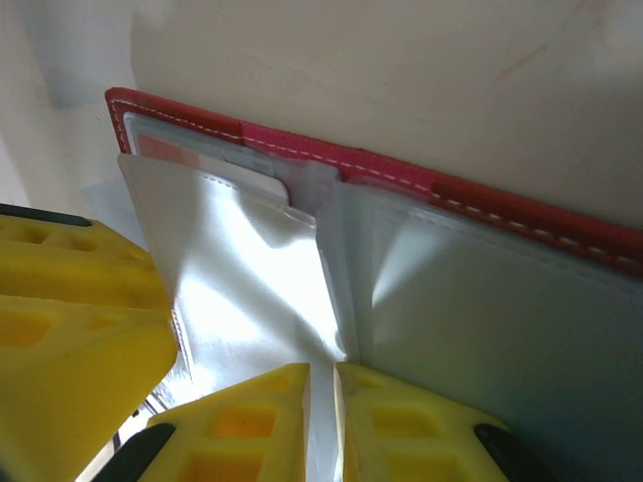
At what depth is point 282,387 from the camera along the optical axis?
7.9 cm

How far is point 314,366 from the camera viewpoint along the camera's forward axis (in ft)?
0.306

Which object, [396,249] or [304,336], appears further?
[304,336]

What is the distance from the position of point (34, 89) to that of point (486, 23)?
195 millimetres

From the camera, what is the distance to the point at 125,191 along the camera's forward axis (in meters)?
0.144

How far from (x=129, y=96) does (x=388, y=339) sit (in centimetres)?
9.3

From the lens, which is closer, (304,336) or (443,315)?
(443,315)

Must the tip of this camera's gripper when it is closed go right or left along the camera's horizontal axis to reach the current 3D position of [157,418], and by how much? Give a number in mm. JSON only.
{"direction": "left", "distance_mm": 29}

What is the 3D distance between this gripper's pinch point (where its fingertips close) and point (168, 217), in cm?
5.9

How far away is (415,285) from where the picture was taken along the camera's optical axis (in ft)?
0.214

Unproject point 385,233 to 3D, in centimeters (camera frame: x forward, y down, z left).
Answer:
(6.4, -0.1, -1.1)

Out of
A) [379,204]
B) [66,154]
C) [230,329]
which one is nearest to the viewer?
[379,204]

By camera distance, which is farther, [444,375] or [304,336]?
[304,336]

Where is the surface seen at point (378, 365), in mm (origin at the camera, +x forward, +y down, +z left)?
(81, 25, -12)

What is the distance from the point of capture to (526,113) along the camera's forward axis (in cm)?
4.5

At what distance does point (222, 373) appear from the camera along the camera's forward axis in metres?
0.128

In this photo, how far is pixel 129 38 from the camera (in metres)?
0.099

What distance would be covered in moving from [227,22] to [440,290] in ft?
0.201

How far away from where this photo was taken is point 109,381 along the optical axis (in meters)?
0.082

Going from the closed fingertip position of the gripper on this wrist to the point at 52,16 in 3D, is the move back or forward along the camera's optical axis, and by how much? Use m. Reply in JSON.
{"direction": "forward", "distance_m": 0.031}

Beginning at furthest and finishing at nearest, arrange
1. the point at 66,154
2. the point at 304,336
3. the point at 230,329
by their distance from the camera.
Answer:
the point at 66,154 > the point at 230,329 > the point at 304,336

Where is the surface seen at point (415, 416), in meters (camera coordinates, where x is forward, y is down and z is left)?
(0.071, 0.032, -0.017)

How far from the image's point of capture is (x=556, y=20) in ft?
0.131

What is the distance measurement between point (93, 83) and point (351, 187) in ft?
0.345

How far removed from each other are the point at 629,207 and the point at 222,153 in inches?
2.73

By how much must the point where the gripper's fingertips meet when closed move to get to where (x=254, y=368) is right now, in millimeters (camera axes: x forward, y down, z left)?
(19, 3, 20)

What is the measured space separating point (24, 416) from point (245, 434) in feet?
0.128
